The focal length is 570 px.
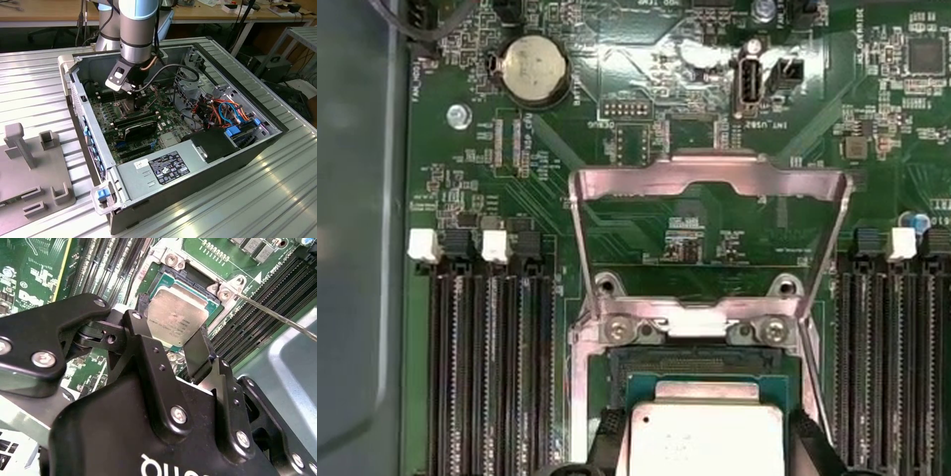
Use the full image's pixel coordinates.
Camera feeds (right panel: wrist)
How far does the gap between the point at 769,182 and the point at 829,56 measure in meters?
0.046

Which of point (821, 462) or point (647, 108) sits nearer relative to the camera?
point (821, 462)

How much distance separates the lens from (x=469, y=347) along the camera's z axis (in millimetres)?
173

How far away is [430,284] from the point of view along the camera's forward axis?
0.570ft

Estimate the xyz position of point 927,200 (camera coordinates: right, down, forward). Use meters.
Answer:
(0.092, -0.012, 0.170)

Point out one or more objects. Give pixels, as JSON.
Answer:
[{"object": "cpu cover", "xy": [708, 181]}]

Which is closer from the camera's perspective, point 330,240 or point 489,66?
point 330,240

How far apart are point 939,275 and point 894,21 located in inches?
3.17

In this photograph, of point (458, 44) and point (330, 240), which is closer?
point (330, 240)

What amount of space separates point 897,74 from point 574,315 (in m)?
0.126

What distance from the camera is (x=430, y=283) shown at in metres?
0.174

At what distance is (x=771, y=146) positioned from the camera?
17.3 centimetres

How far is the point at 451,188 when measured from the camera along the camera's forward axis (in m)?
0.178

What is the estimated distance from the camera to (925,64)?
17.1 cm

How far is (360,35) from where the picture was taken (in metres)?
0.155

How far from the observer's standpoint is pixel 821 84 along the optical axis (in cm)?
17.3

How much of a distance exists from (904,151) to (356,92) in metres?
0.160

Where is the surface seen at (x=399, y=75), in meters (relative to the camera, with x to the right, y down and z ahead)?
(-0.071, -0.049, 0.176)
